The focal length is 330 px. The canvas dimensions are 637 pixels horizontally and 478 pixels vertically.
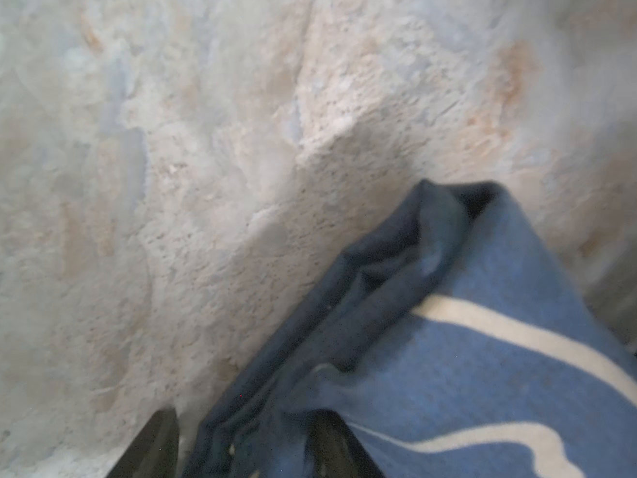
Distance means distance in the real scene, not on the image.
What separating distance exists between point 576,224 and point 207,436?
12.9 cm

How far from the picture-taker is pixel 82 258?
0.07 m

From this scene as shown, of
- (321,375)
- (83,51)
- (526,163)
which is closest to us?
(83,51)

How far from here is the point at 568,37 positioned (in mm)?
100

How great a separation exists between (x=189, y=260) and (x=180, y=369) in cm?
3.0

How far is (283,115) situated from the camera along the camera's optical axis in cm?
7.6

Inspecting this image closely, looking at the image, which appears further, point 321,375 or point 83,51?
point 321,375

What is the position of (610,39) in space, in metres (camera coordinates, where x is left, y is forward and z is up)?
(-0.076, 0.105, 0.051)

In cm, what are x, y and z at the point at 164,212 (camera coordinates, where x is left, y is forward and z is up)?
(3.7, 7.1, 0.6)

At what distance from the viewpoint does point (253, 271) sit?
0.278ft

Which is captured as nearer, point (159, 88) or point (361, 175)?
point (159, 88)

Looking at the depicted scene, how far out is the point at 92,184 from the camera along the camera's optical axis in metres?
0.06

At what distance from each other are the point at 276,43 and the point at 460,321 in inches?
2.78

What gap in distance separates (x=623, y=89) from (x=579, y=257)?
48 mm

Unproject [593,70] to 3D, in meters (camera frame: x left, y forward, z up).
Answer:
(-0.073, 0.106, 0.044)

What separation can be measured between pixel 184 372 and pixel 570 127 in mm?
127

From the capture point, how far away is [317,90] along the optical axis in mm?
78

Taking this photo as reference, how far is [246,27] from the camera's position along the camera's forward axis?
0.221 feet

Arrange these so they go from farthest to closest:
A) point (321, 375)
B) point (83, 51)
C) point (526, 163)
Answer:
point (526, 163)
point (321, 375)
point (83, 51)

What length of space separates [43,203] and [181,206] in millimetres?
30

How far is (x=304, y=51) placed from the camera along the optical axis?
0.244 feet

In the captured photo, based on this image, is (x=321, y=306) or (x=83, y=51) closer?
(x=83, y=51)

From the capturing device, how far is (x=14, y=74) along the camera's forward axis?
0.05 m
